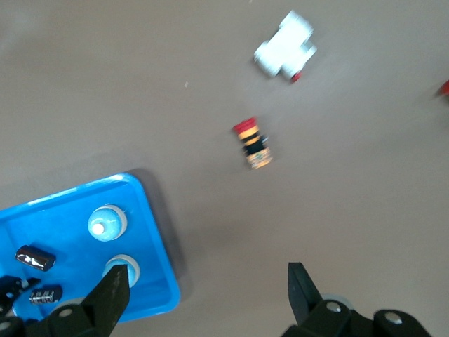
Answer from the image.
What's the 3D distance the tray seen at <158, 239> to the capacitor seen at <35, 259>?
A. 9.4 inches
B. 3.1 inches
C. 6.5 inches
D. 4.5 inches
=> A
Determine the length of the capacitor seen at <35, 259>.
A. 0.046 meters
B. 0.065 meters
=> B
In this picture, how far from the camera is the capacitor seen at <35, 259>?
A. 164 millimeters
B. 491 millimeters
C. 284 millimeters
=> B
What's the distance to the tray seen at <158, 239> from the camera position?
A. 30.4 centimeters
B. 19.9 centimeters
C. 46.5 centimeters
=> C
